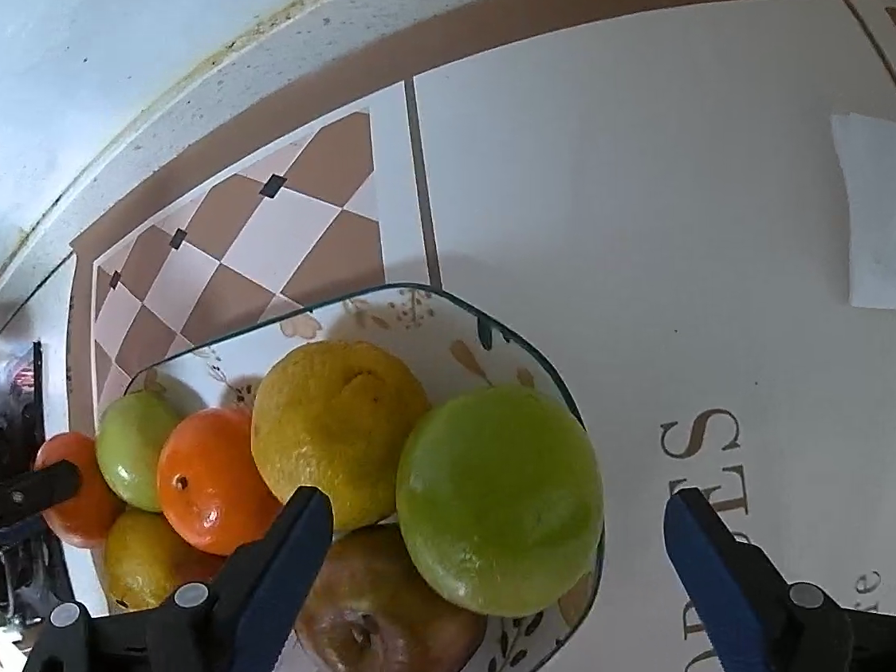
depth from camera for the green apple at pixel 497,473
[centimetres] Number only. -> 11.1
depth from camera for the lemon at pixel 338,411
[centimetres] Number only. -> 13.4
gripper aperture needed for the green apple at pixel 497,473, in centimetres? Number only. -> 5.2
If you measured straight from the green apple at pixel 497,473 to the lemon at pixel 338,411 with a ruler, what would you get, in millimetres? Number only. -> 51
